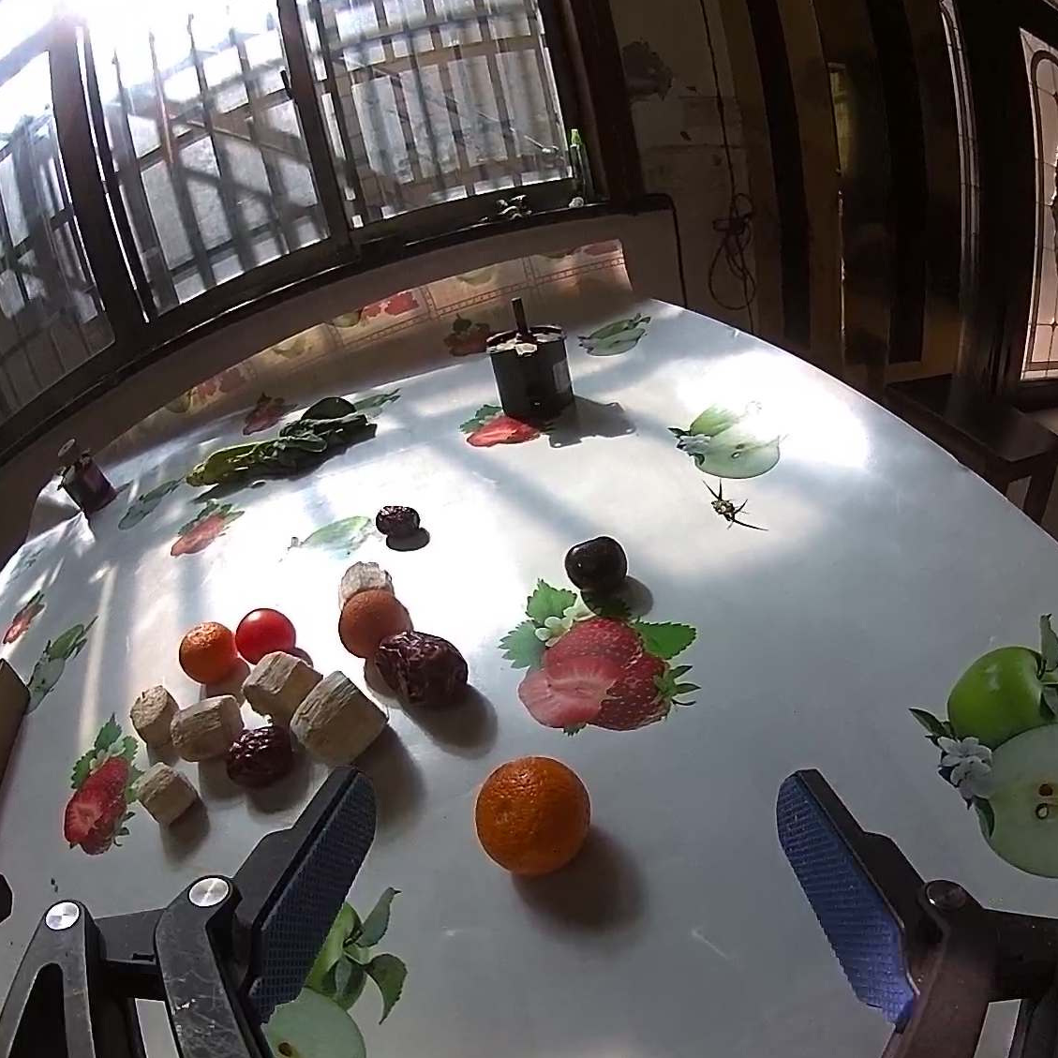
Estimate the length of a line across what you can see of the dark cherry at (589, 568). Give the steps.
Real span ≈ 2.6 cm
Edges: (568, 575), (626, 558)
Apparent span = √((626 − 568)² + (575 − 558)²) = 60 px
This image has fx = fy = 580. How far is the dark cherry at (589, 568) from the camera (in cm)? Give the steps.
Depth = focal length × real span / apparent span = 580 × 2.6 / 60 = 25.1 cm
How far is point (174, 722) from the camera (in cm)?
20.9
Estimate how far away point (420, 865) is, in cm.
17.6
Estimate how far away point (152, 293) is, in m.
1.011
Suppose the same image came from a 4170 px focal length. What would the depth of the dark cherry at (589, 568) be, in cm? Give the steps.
Depth = focal length × real span / apparent span = 4170 × 2.6 / 60 = 180.7 cm
